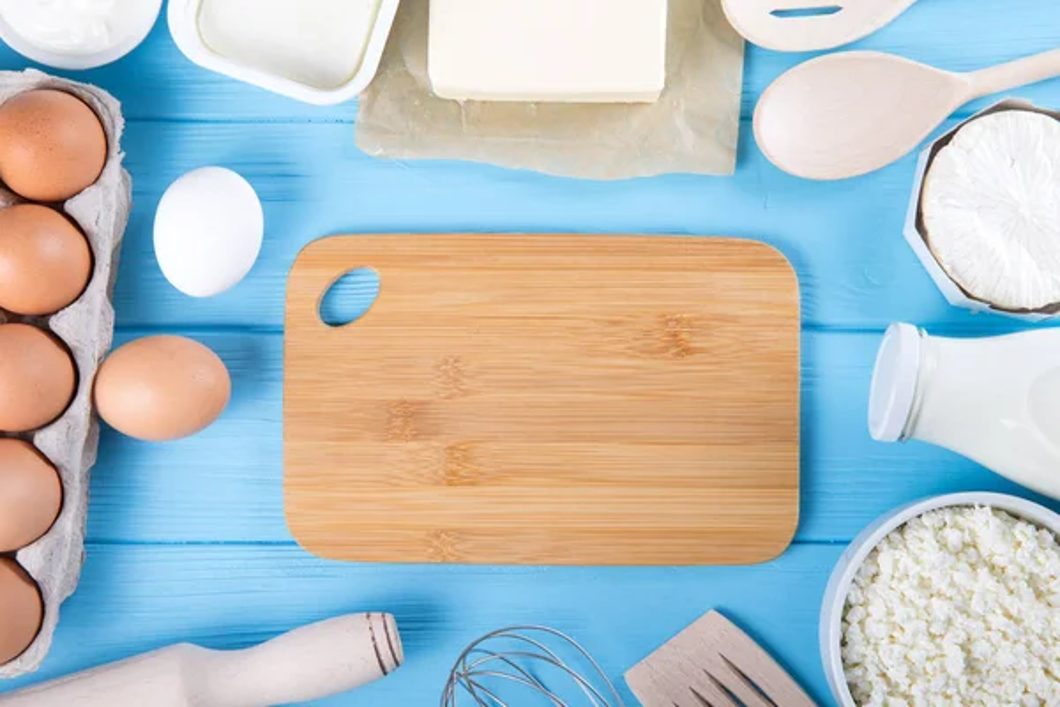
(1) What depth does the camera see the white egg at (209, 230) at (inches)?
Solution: ~24.6 in
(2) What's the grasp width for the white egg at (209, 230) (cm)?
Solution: ~4.5 cm
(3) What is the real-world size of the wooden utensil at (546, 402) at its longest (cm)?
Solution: ~22.6 cm
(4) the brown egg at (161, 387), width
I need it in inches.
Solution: ~1.7 in
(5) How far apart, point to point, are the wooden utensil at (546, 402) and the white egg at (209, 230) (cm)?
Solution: ~16.3 cm
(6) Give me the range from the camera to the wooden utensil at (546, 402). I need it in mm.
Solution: ~655 mm
